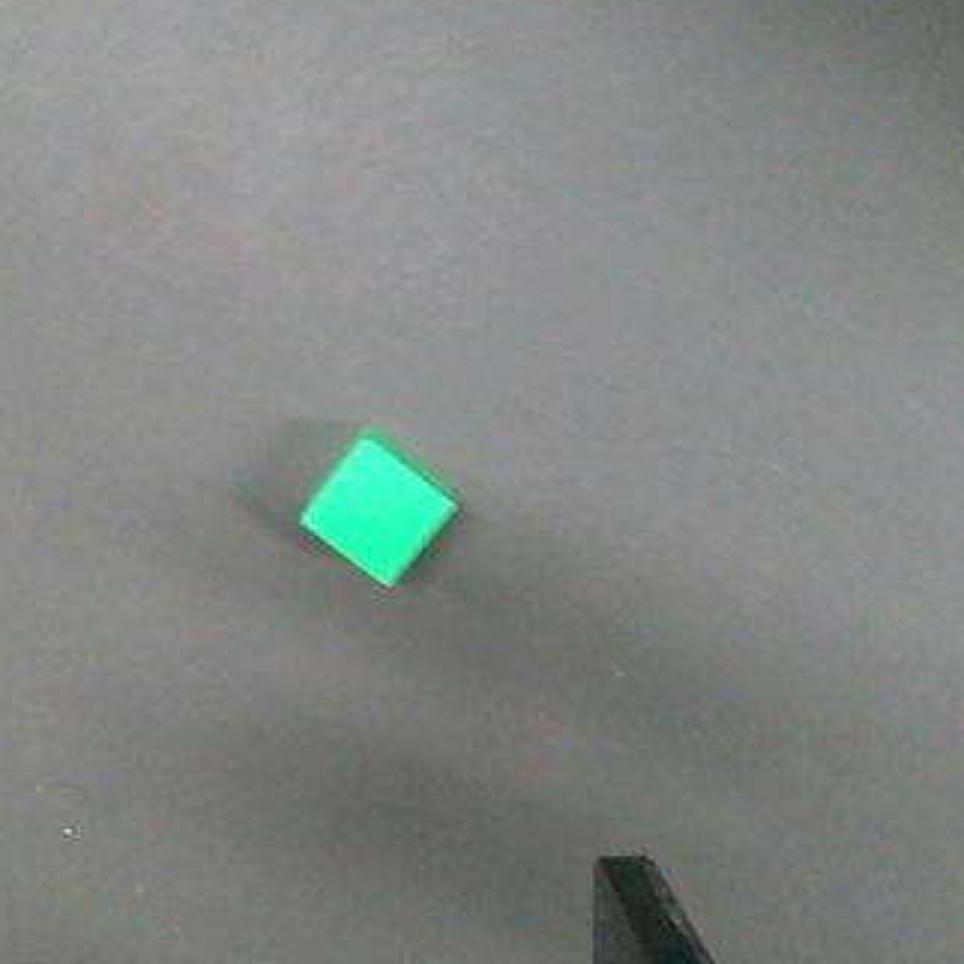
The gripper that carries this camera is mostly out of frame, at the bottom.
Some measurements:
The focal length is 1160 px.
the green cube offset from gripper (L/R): right 2.5 cm
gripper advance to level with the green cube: 22.1 cm
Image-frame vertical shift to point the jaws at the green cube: up
